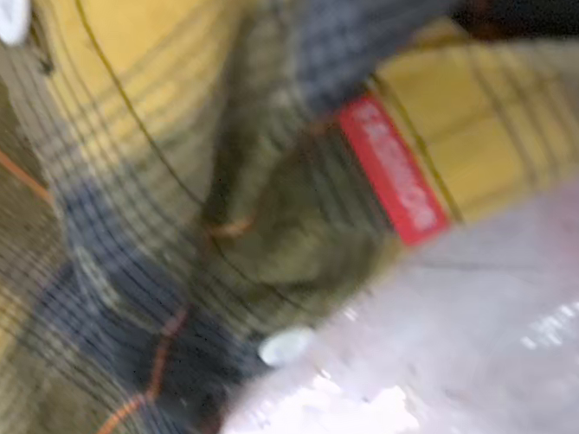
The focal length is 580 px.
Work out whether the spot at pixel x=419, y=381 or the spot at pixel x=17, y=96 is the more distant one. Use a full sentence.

Seen from the camera, of the spot at pixel x=419, y=381 and the spot at pixel x=17, y=96 the further one is the spot at pixel x=419, y=381.

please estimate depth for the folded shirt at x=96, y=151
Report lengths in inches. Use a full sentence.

Relative to the camera, the folded shirt at x=96, y=151 sits at a depth of 3.6in.

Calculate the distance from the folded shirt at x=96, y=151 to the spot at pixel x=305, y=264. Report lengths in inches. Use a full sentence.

The distance separating the folded shirt at x=96, y=151 and the spot at pixel x=305, y=264 is roughly 1.9in.

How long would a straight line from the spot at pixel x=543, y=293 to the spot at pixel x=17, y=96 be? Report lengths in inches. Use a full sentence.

The spot at pixel x=17, y=96 lies at a distance from the spot at pixel x=543, y=293 of about 4.2in.

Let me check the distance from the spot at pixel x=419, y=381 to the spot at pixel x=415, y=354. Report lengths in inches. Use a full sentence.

The distance separating the spot at pixel x=419, y=381 and the spot at pixel x=415, y=354 is roughly 0.2in.

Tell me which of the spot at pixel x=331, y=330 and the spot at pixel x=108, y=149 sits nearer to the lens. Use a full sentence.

In the depth comparison of the spot at pixel x=331, y=330 and the spot at pixel x=108, y=149, the closer one is the spot at pixel x=108, y=149.

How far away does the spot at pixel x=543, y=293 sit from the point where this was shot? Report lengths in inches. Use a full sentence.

The z-distance from the camera to the spot at pixel x=543, y=293 is 5.2in.

